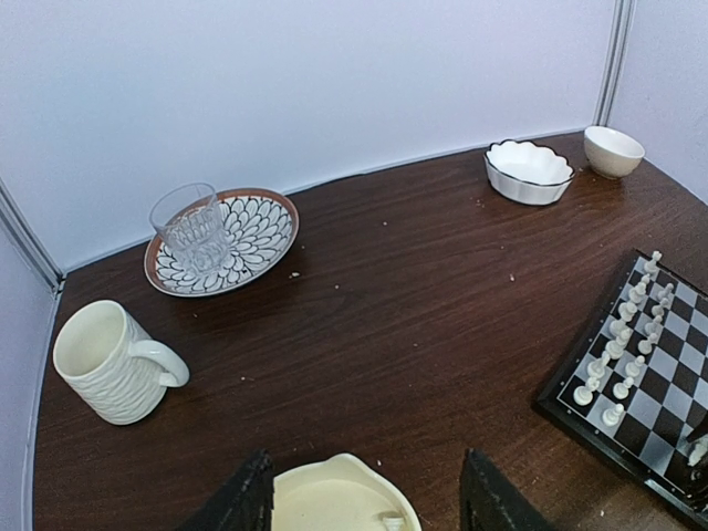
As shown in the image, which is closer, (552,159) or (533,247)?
(533,247)

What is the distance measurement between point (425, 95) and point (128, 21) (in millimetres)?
459

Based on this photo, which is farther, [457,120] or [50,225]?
[457,120]

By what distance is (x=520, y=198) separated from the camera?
49.5cm

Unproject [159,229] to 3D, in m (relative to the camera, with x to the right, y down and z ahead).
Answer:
(-0.224, -0.051, 0.366)

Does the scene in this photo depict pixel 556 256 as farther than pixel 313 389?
Yes

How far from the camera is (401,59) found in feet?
1.648

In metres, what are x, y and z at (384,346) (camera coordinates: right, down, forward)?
(0.020, 0.068, 0.355)

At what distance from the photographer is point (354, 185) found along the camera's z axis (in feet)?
1.838

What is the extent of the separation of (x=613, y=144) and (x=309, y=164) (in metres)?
0.555

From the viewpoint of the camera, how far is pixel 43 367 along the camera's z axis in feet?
1.142

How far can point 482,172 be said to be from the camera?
0.568 m

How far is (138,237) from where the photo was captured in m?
0.524

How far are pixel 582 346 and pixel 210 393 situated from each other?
14.28 inches

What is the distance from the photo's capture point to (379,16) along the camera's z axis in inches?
17.62

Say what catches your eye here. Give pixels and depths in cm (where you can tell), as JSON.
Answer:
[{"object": "glass", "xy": [197, 227]}, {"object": "cream bowl", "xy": [321, 498], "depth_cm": 24.8}, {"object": "white scalloped bowl", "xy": [529, 172], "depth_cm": 54.6}, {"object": "small bowl", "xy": [614, 149]}, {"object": "patterned plate", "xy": [260, 232], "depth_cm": 47.8}, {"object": "mug", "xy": [111, 360], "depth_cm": 26.0}]

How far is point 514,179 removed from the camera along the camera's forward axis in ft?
1.542

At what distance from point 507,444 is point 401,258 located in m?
0.243
